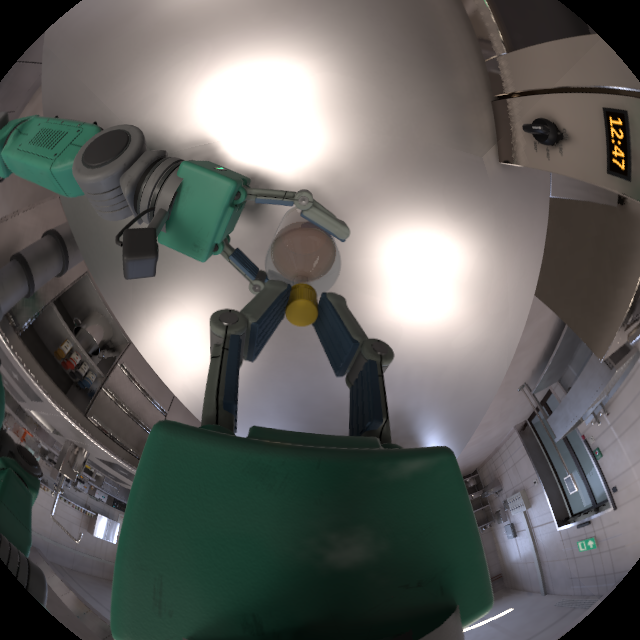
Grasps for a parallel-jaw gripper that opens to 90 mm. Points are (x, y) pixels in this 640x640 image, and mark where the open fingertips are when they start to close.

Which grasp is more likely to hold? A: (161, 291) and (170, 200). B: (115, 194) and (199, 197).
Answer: A

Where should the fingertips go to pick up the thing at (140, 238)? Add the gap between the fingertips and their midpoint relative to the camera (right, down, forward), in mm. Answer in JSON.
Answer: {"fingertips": [[145, 209], [162, 279]], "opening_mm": 50, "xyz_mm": [-107, -48, 124]}

